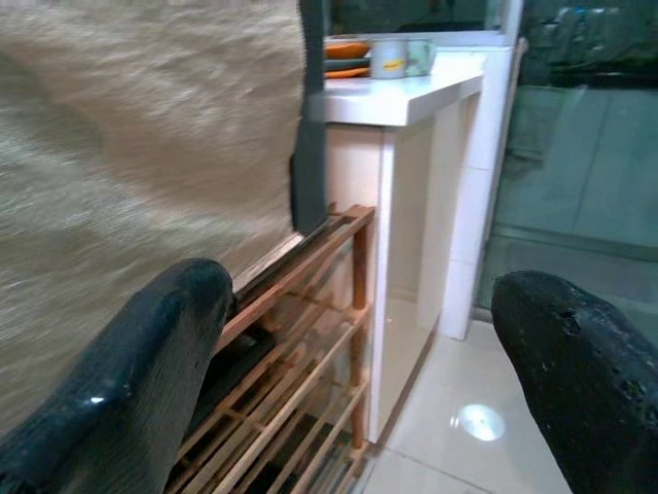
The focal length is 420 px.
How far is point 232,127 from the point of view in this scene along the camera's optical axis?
347 mm

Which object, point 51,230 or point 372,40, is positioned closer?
point 51,230

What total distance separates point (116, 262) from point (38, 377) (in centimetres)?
7.9

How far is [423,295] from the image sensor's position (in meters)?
0.993

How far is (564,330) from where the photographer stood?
0.239ft

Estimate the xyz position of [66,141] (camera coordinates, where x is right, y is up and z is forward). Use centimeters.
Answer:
(-14.8, 5.7, 23.6)

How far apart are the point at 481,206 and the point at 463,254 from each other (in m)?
0.158

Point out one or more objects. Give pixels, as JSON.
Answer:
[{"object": "white counter", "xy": [412, 97]}]

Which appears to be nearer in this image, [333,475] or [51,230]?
[51,230]

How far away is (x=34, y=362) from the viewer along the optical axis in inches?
9.67

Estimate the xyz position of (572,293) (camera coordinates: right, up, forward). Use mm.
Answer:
(45, -10, 76)

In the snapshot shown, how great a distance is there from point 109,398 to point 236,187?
13.02 inches

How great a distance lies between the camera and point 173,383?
7.2cm

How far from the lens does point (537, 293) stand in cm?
8.2

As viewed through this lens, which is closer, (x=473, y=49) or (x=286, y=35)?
(x=286, y=35)

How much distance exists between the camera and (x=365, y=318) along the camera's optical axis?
0.750m

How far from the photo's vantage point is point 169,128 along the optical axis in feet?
0.956

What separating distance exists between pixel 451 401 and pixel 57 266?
3.479 ft
